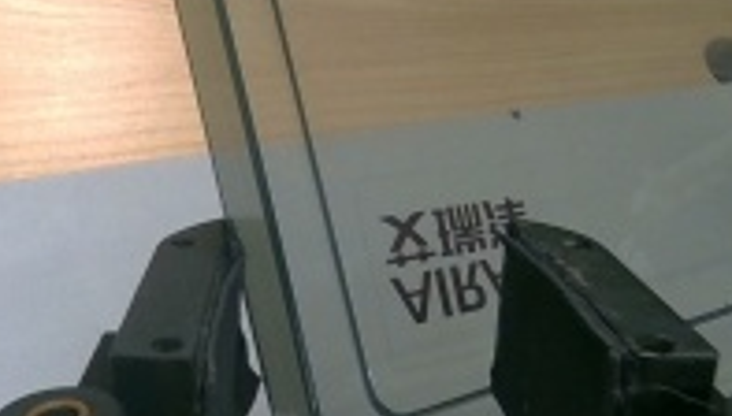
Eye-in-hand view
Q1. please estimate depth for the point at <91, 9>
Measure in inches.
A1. 8.7 inches.

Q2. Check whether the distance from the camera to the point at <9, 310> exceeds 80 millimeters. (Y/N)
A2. Y.

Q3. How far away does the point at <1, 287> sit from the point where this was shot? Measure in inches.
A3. 5.2 inches.

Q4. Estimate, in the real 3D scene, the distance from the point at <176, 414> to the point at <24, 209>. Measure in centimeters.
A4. 8.8 centimeters.

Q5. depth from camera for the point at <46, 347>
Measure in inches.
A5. 5.0 inches.

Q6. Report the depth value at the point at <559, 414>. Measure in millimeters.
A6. 86 millimeters.

